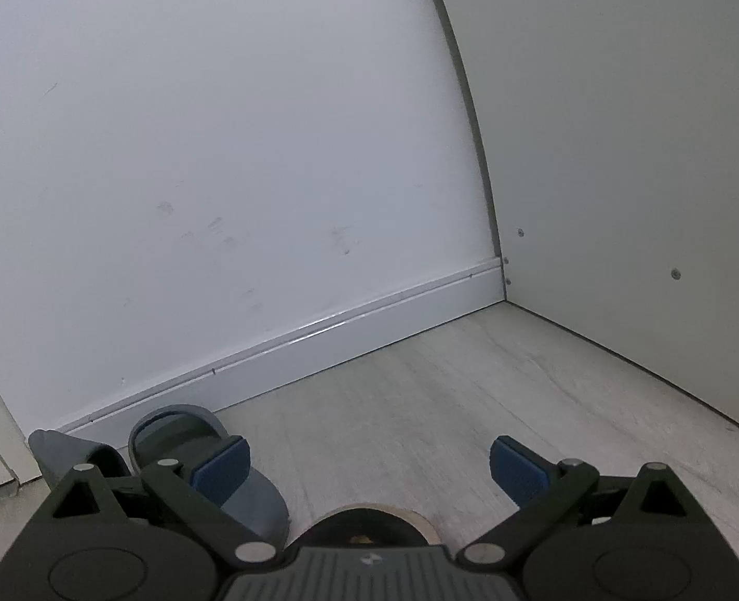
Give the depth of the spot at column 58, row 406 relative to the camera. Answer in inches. The camera is 14.7 inches from the spot at column 58, row 406.
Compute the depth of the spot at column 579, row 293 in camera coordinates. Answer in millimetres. It's roughly 406 millimetres from the lens.
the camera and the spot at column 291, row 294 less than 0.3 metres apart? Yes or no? no
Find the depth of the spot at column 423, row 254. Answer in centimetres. Around 50.7 centimetres.
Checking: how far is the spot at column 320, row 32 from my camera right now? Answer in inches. 15.6 inches, roughly.
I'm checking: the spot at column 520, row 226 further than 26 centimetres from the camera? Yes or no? yes
